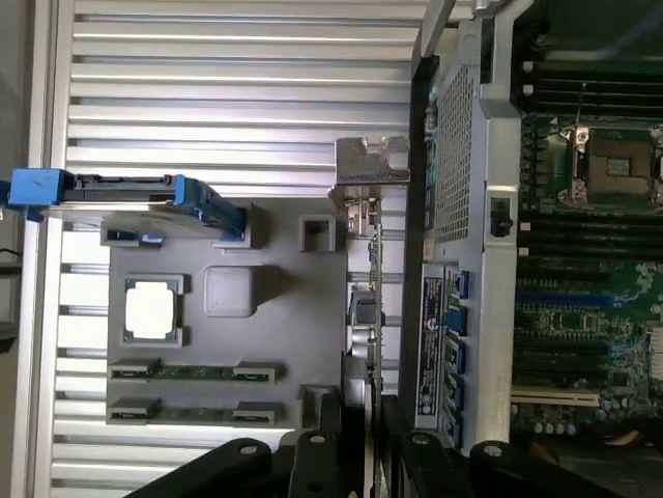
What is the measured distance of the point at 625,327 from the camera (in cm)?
34.5

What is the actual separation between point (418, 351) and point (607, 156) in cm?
23.4

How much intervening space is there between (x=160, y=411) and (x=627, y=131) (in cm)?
47.7

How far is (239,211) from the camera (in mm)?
329

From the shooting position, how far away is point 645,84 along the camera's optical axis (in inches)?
13.72

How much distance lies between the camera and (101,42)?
1.275 ft

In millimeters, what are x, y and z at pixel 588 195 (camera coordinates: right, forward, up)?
(222, 346, 50)

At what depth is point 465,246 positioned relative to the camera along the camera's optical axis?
0.762 feet

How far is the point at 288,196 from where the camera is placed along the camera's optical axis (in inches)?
14.96

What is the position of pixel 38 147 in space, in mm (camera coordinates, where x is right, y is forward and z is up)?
(-278, 385, 101)

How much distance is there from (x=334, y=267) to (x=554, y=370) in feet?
0.69

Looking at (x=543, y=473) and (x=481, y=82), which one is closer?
(x=543, y=473)

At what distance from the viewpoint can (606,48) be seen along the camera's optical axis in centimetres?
33.5

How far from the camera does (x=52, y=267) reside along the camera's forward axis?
38.3cm

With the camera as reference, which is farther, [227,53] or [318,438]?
[227,53]

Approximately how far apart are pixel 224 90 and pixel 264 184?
9.7 centimetres

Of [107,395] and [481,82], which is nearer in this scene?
[481,82]

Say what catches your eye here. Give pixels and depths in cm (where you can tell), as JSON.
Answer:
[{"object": "wall", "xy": [456, 240], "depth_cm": 25.4}, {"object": "gpu", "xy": [366, 281]}]
